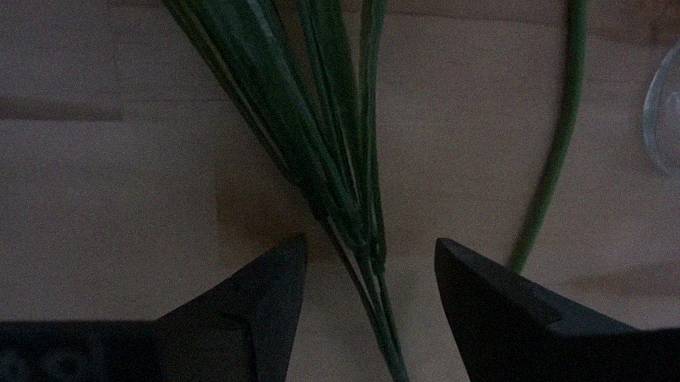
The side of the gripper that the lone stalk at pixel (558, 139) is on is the right.
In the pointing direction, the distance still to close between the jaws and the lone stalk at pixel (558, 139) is 0.021 meters.
